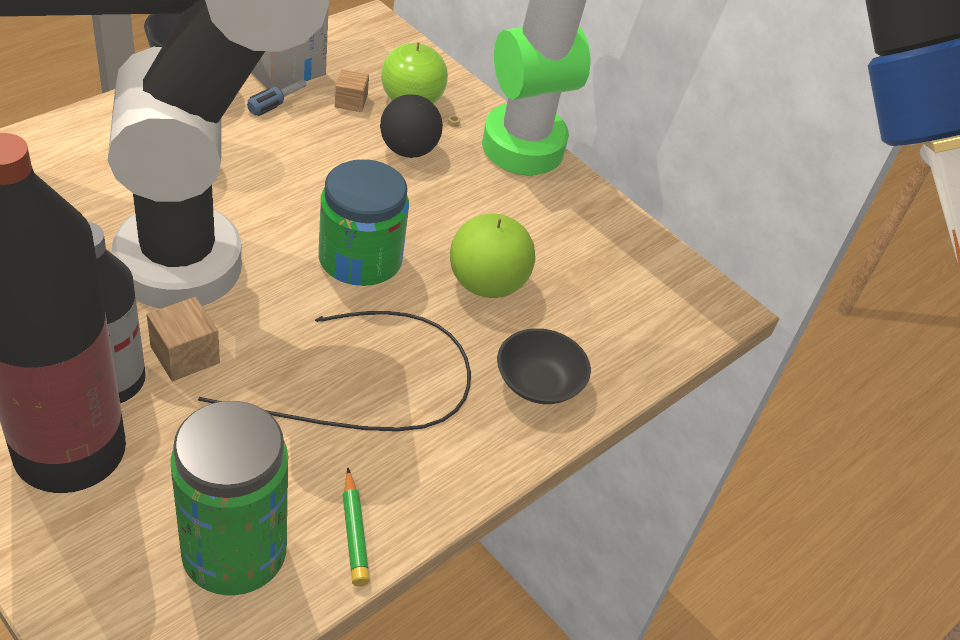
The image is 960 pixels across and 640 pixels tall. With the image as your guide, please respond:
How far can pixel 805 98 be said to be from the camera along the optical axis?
103.2 cm

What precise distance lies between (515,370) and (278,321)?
0.22m

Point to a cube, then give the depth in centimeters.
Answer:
(183, 338), 94.4 centimeters

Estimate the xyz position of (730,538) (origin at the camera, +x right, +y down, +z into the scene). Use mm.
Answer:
(450, 392, 2010)

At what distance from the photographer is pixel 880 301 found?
2.49 m

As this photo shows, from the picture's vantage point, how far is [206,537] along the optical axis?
0.78 meters

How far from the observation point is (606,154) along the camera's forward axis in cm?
126.9

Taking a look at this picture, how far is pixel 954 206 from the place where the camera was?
661mm

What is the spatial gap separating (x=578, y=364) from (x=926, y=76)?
1.478 ft

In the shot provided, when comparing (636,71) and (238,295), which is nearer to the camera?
(238,295)

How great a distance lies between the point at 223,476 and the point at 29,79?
7.091 ft

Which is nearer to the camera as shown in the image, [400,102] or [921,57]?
[921,57]

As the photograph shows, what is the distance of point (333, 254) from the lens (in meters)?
1.05

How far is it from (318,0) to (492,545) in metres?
1.26

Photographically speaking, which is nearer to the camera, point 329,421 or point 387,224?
point 329,421

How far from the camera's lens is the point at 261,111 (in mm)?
1214

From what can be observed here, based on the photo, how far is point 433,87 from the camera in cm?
123.0

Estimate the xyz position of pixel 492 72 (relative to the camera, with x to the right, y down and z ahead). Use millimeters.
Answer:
(15, -301, 1361)
